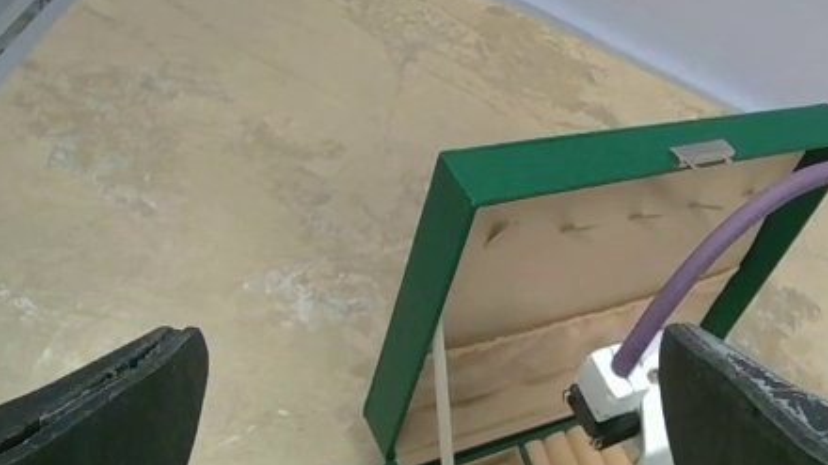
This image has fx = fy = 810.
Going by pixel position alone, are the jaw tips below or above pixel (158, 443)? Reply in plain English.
The jaw tips appear above pixel (158, 443) in the picture.
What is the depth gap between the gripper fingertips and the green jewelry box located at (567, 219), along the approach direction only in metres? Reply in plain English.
Approximately 0.150 m.
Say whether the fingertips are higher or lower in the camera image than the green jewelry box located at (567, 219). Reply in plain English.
In the camera image, the fingertips appear lower than the green jewelry box located at (567, 219).
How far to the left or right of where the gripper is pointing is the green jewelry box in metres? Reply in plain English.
Looks like 0.049 m to the right.
